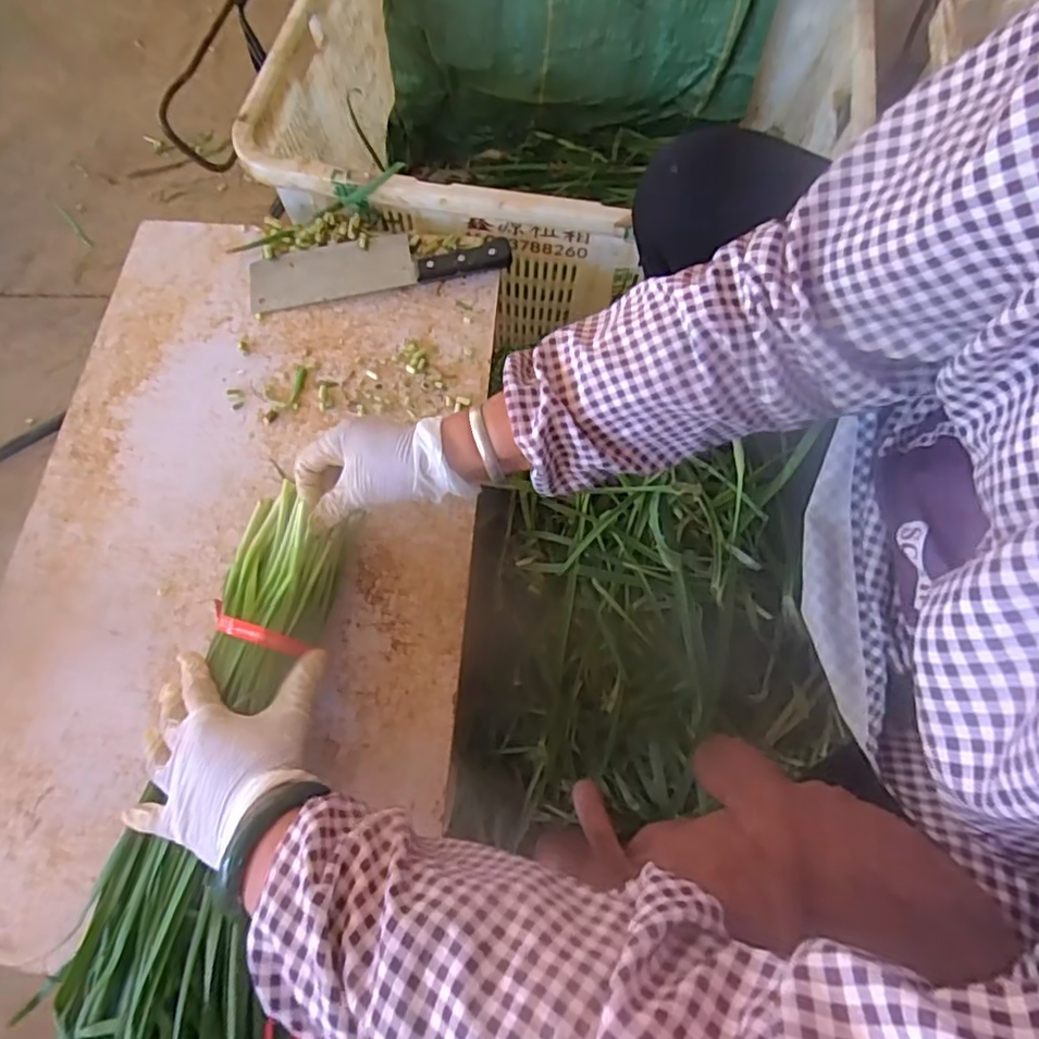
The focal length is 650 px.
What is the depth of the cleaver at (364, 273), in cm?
66.3
